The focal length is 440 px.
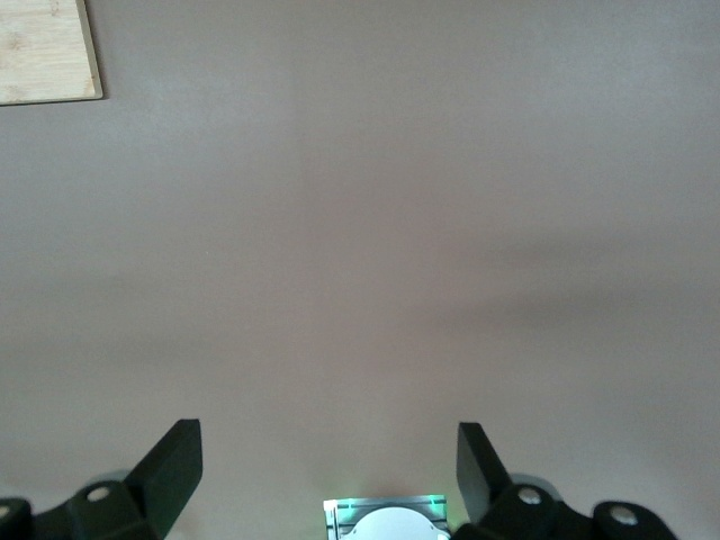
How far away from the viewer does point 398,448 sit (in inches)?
26.37

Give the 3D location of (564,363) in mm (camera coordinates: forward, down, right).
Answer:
(628, 134, 292)

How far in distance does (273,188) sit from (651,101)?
1.594 ft

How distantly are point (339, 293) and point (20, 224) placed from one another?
441 mm

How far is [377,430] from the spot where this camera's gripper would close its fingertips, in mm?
531

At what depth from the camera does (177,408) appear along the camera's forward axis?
656mm

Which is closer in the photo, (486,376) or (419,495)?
(486,376)

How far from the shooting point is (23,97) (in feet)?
1.750

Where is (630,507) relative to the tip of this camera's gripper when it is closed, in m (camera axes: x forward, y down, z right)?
(-0.067, -0.007, 0.071)

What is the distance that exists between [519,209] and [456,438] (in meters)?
0.354

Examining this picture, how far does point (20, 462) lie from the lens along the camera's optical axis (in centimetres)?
68.5

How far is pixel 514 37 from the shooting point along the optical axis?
517 millimetres

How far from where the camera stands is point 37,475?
0.691 m

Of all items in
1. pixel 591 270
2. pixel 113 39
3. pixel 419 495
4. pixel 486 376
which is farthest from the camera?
pixel 419 495

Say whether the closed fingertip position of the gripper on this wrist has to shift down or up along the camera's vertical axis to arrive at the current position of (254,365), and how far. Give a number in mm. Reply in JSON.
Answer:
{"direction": "down", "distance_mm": 76}

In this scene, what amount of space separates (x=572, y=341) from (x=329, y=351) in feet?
1.142

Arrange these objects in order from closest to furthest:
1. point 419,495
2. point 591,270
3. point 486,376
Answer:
point 591,270 → point 486,376 → point 419,495

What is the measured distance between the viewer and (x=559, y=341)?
61.9 cm

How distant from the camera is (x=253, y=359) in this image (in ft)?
2.076

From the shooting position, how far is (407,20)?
51.3 cm

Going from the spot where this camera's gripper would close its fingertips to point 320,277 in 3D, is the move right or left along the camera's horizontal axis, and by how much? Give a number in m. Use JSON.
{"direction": "left", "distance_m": 0.048}

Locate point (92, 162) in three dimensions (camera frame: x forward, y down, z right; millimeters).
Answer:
(561, -142, -351)

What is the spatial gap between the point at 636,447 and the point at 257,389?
1.924 feet

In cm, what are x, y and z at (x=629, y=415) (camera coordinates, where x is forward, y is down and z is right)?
(65.0, 21.7, 40.2)

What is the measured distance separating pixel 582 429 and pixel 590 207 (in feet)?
1.108

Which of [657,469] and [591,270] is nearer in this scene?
[591,270]
